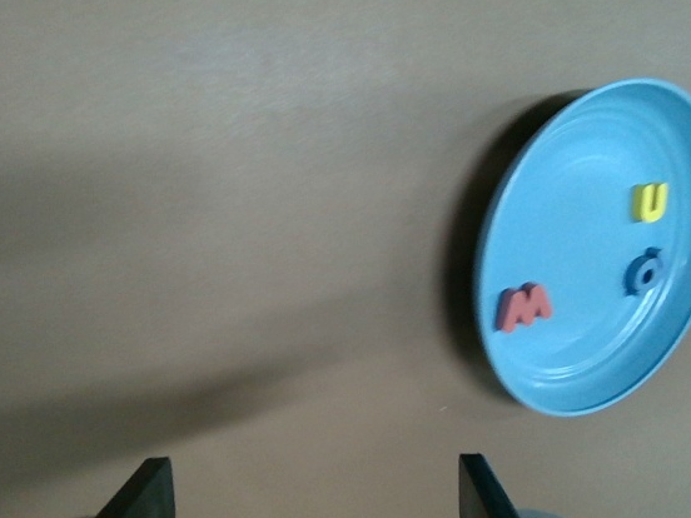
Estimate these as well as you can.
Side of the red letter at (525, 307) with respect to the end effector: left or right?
Right.

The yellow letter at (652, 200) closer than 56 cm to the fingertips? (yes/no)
Yes.

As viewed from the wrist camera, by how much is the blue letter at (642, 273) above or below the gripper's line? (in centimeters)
Up 5.1 cm.

